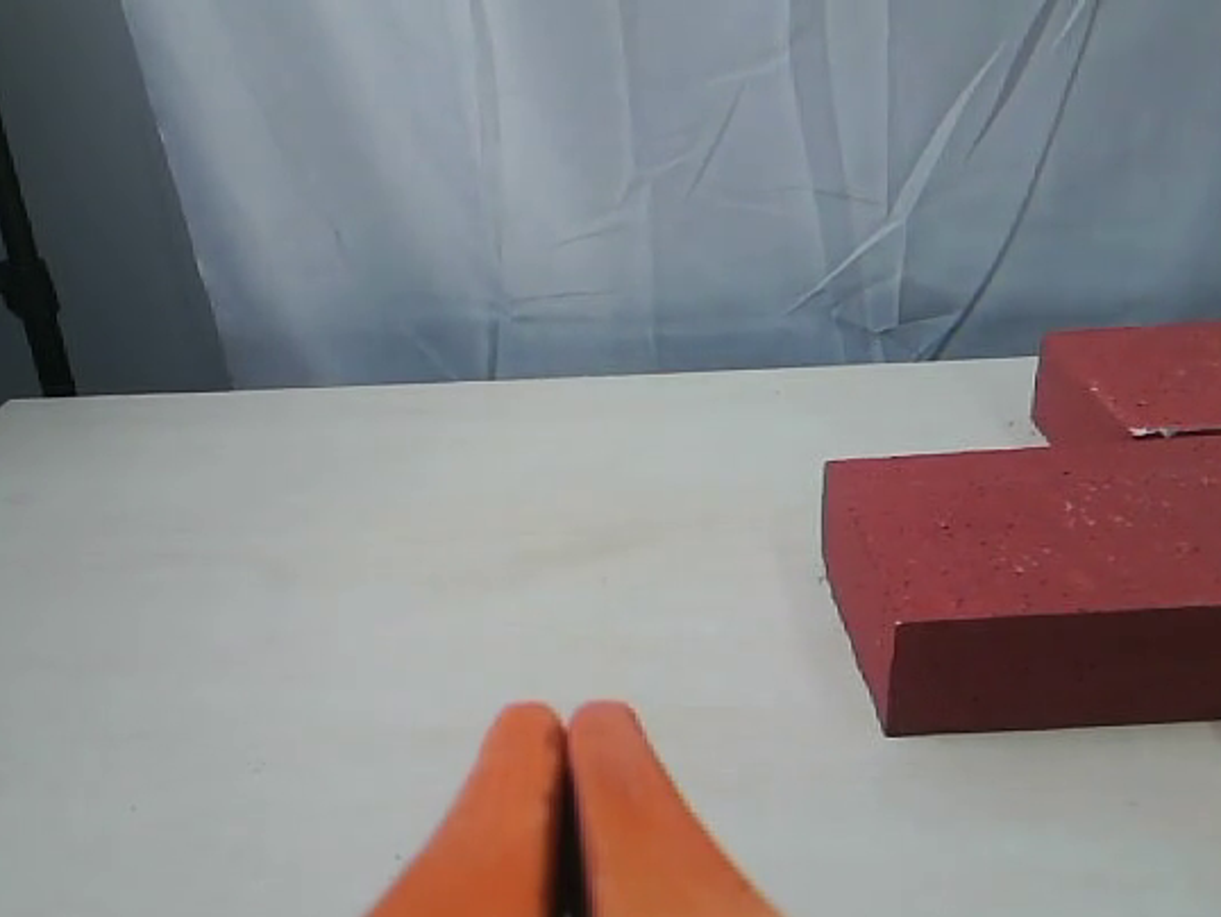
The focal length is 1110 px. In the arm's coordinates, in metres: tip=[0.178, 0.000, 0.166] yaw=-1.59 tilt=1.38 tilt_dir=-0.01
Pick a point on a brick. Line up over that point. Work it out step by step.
Brick: pixel (1063, 584)
Spot straight below the gripper: below the picture
Gap right in the picture ~ 0.167 m
Gap up in the picture ~ 0.223 m
Picture right, in the arm's axes = (cos(yaw), sin(yaw)) = (cos(-1.59), sin(-1.59)) = (-0.019, -1.000)
Picture up, in the arm's axes = (-sin(yaw), cos(yaw)) = (1.000, -0.019)
Move = gap right * picture right + gap up * picture up = 0.167 * (-0.019, -1.000) + 0.223 * (1.000, -0.019) = (0.220, -0.171) m
New position = tip + move = (0.178, 0.000) + (0.220, -0.171) = (0.398, -0.171) m
Length of the move = sqrt(0.220**2 + (-0.171)**2) = 0.279 m
Lined up before moving (within 0.02 m)? 0.279 >= 0.02, so no
